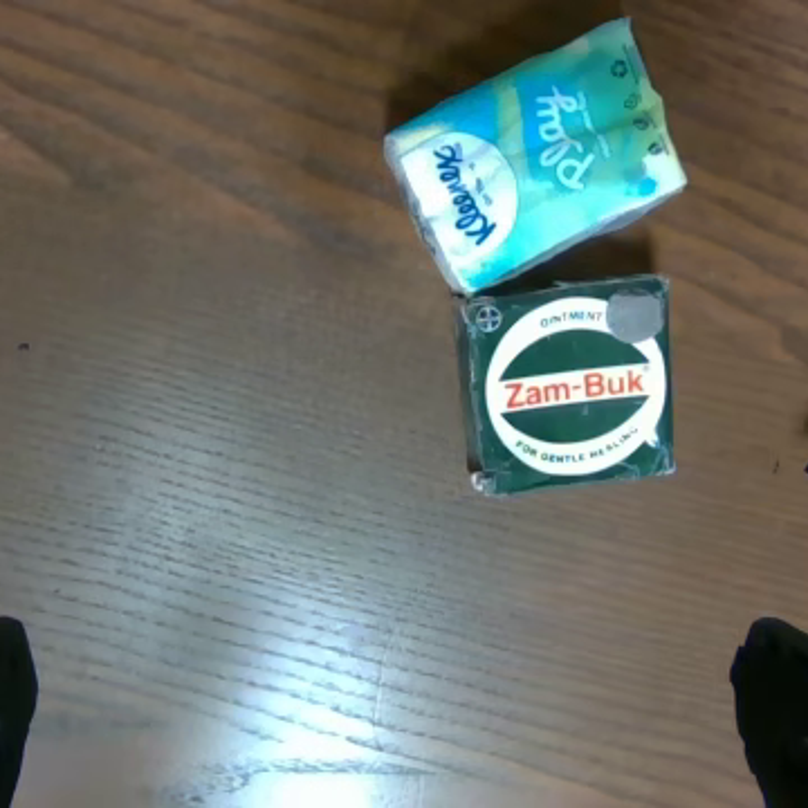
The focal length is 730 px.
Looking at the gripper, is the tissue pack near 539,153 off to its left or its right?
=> right
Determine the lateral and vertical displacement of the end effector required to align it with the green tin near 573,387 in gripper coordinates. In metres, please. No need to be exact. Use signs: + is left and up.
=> (-0.06, -0.02)
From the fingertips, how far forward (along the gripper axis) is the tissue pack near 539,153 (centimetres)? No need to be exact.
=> 14
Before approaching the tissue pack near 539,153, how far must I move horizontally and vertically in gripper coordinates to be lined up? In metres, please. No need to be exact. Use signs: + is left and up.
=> (-0.05, 0.05)
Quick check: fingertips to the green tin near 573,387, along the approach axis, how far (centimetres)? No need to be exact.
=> 13
